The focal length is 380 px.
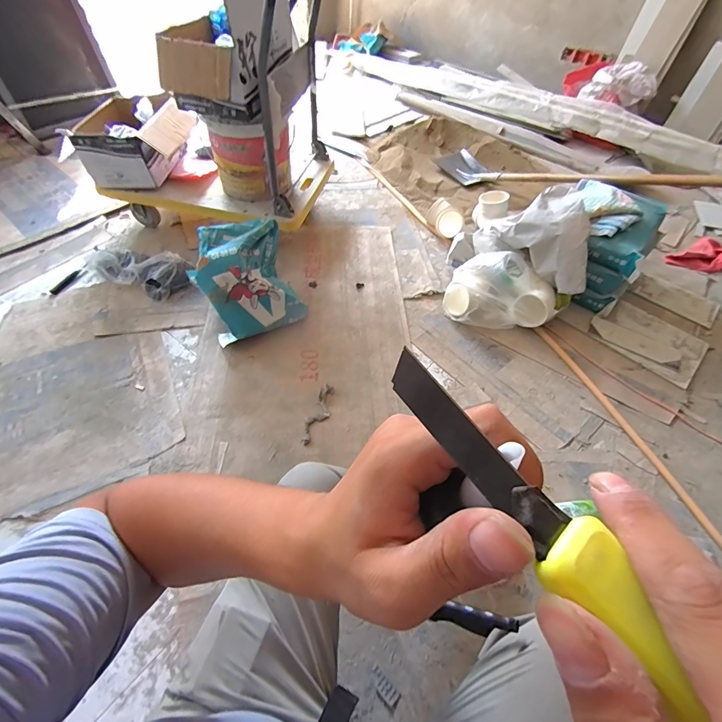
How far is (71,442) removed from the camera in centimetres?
104.6

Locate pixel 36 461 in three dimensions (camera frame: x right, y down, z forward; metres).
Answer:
(-0.856, 0.264, 1.011)

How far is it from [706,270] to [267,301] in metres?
1.79

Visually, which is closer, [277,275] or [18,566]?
[18,566]

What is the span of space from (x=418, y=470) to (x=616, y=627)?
0.08 metres

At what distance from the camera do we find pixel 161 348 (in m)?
1.27

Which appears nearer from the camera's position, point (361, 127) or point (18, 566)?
point (18, 566)

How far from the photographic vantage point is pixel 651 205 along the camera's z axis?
4.455 ft

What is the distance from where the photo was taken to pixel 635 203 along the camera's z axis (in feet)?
4.28

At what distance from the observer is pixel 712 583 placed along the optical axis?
99mm

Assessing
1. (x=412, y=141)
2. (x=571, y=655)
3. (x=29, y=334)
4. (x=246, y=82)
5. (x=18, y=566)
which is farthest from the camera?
(x=412, y=141)

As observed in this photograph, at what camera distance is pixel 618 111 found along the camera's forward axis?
2.17 m

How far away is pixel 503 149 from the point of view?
6.871 ft

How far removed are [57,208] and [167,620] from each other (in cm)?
190.0

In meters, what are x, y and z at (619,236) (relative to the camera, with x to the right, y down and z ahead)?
(0.846, -0.407, 1.252)

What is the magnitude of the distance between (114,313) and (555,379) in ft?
4.96

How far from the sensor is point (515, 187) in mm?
1898

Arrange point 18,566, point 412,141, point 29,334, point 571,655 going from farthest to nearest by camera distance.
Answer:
point 412,141 > point 29,334 > point 18,566 > point 571,655

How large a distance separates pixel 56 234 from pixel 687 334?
2.50 metres

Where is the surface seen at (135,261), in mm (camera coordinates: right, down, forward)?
(-848, -375, 1443)

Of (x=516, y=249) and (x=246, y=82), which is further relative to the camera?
(x=516, y=249)

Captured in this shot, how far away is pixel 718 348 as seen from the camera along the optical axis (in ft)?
4.42

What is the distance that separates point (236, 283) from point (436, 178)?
131.6 cm
